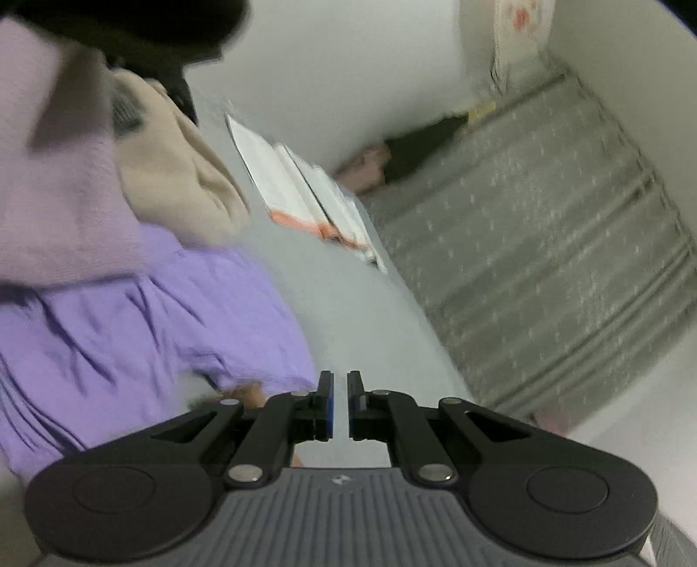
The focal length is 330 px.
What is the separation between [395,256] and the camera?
2281 mm

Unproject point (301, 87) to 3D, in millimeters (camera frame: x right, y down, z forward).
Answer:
(-197, -1077, 1371)

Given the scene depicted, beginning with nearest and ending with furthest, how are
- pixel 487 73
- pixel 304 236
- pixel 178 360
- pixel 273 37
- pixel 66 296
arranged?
1. pixel 66 296
2. pixel 178 360
3. pixel 304 236
4. pixel 273 37
5. pixel 487 73

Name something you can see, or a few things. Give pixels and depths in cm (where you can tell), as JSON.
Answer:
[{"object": "pale pink garment", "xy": [57, 196]}, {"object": "blurred purple garment", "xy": [130, 327], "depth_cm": 15.1}]

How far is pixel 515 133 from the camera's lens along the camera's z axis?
196.9 centimetres

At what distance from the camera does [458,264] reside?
2134 millimetres

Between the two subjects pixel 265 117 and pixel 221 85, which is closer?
pixel 221 85

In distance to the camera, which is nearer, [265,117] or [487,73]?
[265,117]

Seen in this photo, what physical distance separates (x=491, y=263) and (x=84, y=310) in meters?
2.269

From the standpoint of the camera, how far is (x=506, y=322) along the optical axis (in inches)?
79.21

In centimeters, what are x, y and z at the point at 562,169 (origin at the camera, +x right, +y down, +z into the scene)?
(164.3, -98.5, 185.2)

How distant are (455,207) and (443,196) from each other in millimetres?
117

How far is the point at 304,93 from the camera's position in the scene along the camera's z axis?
1.415 metres

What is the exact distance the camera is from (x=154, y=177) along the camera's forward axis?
188mm

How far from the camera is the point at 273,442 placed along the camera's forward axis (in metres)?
0.072

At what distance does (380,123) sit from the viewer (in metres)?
1.924

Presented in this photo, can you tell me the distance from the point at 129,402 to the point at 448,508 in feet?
0.501

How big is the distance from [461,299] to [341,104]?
147.0 centimetres
